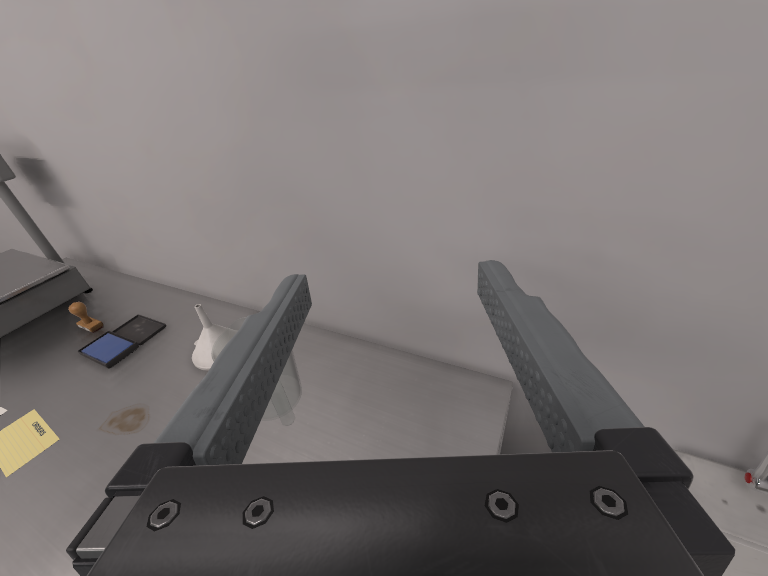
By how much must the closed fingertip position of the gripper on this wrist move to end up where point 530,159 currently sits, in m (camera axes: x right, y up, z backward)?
(0.168, 0.149, -0.242)

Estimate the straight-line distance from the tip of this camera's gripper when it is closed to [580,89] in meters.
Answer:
0.335

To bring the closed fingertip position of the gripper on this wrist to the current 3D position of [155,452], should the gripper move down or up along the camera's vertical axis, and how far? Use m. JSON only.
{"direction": "down", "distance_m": 0.038}

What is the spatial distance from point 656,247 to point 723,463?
39.7 cm

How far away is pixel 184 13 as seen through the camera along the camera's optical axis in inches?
19.54

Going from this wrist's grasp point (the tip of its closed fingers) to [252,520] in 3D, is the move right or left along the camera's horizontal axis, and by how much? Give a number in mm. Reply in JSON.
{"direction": "left", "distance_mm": 24}

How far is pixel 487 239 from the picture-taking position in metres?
0.492

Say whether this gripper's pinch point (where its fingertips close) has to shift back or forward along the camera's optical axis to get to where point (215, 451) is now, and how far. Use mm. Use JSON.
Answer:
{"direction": "back", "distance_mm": 87}

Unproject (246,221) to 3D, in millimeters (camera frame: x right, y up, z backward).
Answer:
(-275, 133, -696)

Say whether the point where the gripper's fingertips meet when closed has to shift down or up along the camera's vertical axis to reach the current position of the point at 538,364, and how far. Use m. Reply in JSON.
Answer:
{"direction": "down", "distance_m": 0.023}

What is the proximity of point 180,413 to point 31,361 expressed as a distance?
3.398 feet

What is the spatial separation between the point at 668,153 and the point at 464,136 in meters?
0.209

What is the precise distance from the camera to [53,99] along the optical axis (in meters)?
0.743

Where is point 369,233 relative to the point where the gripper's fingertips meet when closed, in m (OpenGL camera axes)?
(-0.028, 0.088, -0.410)

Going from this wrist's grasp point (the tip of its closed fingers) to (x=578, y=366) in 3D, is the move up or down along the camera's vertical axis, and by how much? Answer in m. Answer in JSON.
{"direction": "down", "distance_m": 0.023}

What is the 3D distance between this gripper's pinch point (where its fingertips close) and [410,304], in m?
0.465

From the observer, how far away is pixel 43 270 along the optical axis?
92.2 centimetres

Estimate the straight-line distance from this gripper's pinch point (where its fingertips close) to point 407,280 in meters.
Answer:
0.434

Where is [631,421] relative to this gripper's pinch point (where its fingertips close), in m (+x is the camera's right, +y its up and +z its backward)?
(0.049, -0.031, 0.094)

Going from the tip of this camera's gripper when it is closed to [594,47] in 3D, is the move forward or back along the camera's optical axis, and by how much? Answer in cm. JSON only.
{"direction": "forward", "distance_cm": 16.3}
